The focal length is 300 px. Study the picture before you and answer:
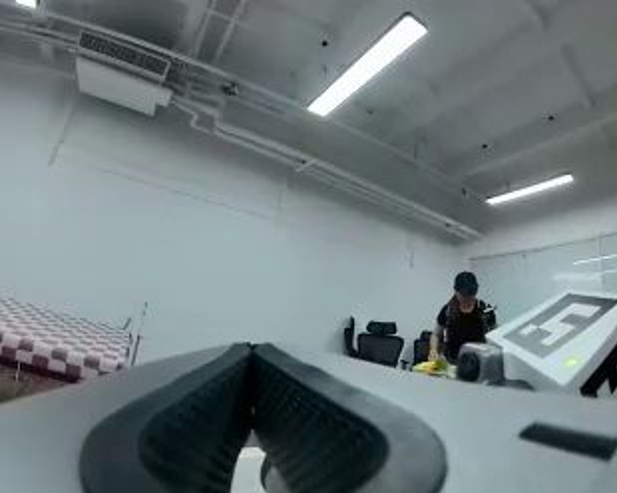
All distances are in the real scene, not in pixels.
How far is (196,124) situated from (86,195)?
1.408 m

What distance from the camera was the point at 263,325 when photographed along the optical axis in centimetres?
346.5

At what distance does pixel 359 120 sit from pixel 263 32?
198.1 centimetres

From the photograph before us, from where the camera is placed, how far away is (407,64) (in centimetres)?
295.3

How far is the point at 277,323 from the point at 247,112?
261.5 centimetres

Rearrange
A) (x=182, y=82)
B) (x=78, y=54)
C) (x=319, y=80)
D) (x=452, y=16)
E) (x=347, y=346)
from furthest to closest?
(x=347, y=346)
(x=319, y=80)
(x=182, y=82)
(x=452, y=16)
(x=78, y=54)

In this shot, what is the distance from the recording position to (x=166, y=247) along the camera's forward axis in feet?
9.661

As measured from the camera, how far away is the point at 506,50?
2575 millimetres

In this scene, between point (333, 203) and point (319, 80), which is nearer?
point (319, 80)

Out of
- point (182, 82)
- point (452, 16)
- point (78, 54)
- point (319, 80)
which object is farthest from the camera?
point (319, 80)

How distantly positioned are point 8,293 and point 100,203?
4.318 ft

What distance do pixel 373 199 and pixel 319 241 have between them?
107.5 cm

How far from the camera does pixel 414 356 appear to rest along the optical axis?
4485 millimetres

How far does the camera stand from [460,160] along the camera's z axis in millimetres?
4839

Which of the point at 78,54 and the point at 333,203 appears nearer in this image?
the point at 78,54

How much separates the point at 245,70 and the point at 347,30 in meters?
1.286

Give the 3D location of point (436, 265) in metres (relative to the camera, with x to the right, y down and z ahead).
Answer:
(2.302, 0.369, 5.368)

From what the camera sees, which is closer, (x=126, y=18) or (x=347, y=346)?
(x=126, y=18)

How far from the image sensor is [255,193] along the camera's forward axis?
356.6 centimetres

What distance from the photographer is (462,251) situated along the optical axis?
225.37 inches

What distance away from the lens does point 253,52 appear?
2.841 metres

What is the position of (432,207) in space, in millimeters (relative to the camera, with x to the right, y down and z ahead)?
(2194, -638, 5185)

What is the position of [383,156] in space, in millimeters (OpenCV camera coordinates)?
(1202, -1396, 4593)
